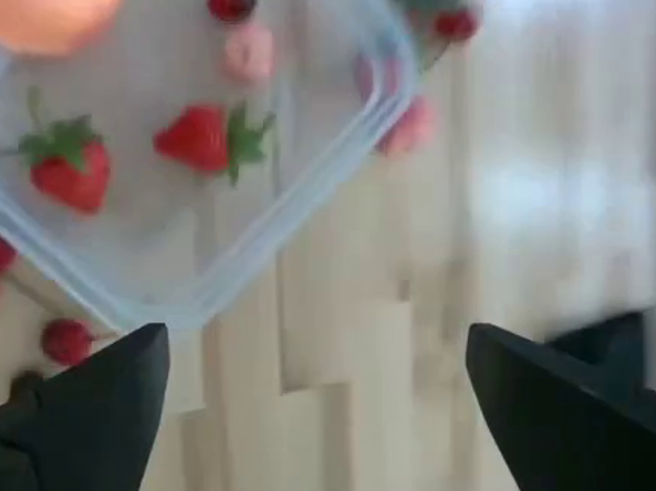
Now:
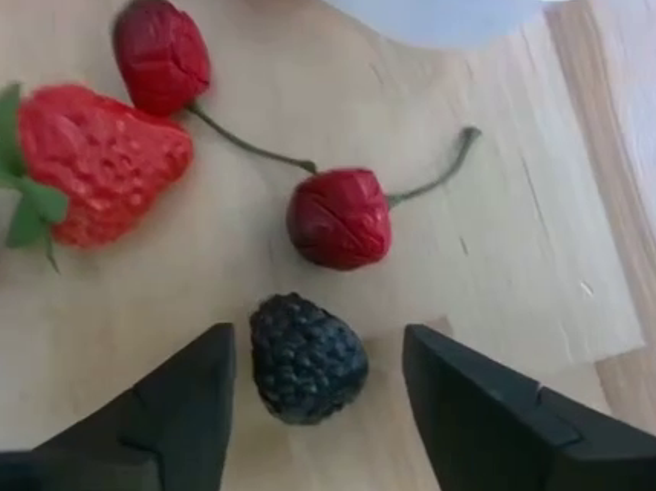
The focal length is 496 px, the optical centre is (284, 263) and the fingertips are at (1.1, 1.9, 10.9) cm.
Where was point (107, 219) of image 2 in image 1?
out of view
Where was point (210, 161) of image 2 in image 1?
[7, 295]
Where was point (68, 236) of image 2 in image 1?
out of view
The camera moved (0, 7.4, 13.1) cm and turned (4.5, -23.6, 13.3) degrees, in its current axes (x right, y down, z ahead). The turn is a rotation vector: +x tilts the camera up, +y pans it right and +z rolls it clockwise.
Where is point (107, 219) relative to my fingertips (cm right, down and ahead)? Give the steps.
In image 1: out of view, so can't triangulate
Depth ≈ 9.5 cm
Right of the camera = (x − centre x) × depth / focal length = (107 − 284) × 9.5 / 496 = -3.4 cm
Down from the camera = (y − centre y) × depth / focal length = (219 − 263) × 9.5 / 496 = -0.8 cm
From the fingertips = (right, down, depth) − fingertips = (-3.4, -0.8, 9.5) − (1.1, 1.9, 10.9) = (-4.5, -2.7, -1.4) cm
If I closed now, would that point be between the fingertips? no
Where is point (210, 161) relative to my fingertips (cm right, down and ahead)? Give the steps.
In image 1: (7, 295)
Lens distortion: small
Without the rotation = (7, 295) rotated by (-4.5, 23.6, -13.3) degrees = (249, 362)
Parallax in y = 362 − 161 = 201 px
Pixels from centre = 362 − 263 = 99 px
Depth = (focal length × move down − pixels from centre × move ahead) / parallax = (496 × 7.4 − 99 × 13.1) / 201 = (3670.4 − 1296.9) / 201 = 2373.5 / 201 = 11.8 cm
Right of the camera = (x − centre x) × depth / focal length = (210 − 284) × 11.8 / 496 = -1.8 cm
Down from the camera = (y − centre y) × depth / focal length = (161 − 263) × 11.8 / 496 = -2.4 cm
From the fingertips = (right, down, depth) − fingertips = (-1.8, -2.4, 11.8) − (1.1, 1.9, 10.9) = (-2.9, -4.3, 0.9) cm
If I closed now, would that point be between the fingertips? no
